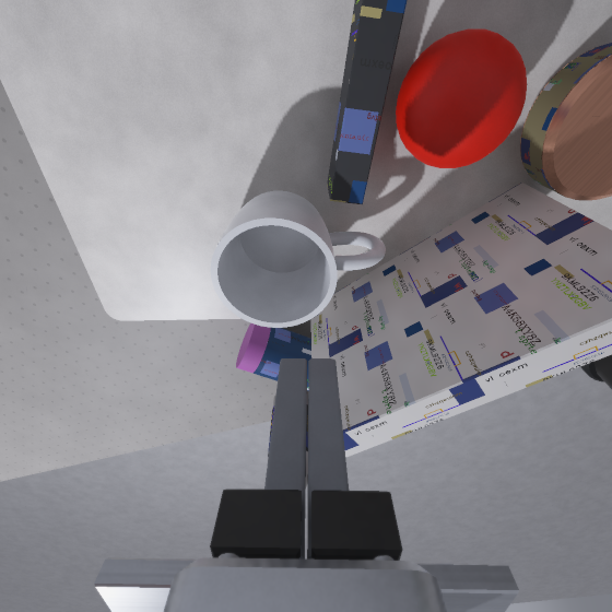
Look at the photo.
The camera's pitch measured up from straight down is 35 deg.
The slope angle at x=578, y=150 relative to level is 0 deg.
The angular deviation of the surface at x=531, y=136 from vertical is 0 deg.
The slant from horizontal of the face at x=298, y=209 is 88 deg.
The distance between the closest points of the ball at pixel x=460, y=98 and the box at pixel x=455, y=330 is 2.0 inches.
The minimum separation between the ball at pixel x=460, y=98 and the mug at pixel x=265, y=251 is 2.2 inches.
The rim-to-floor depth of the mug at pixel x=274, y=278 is 2.5 inches.
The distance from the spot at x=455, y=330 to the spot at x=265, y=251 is 6.2 inches.
